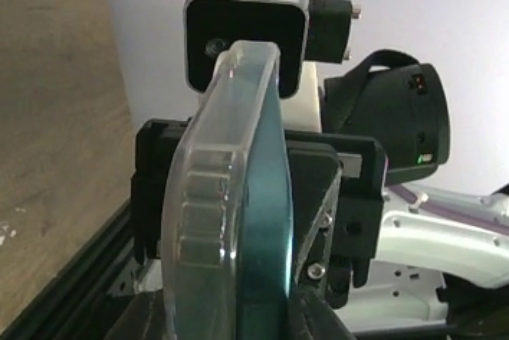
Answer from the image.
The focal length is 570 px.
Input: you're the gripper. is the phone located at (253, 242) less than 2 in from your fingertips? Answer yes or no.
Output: Yes.
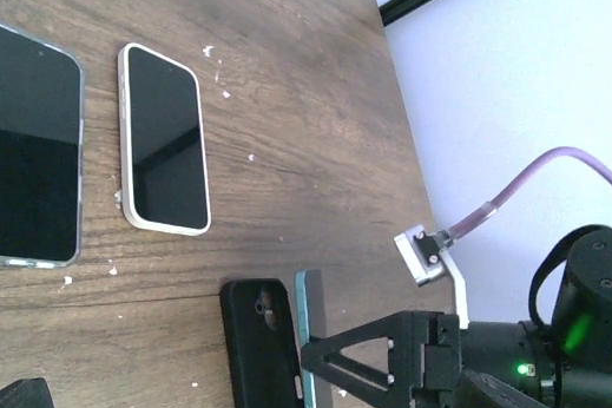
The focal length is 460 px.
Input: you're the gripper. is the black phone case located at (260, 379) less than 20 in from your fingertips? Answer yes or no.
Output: Yes.
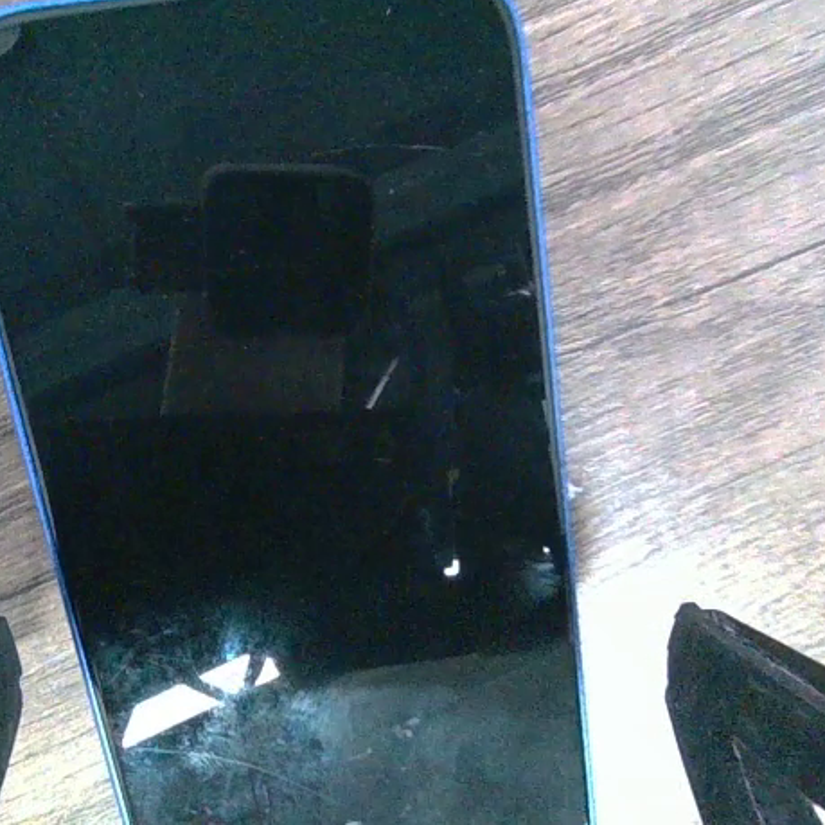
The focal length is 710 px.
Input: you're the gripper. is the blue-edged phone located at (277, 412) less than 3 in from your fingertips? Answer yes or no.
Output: Yes.
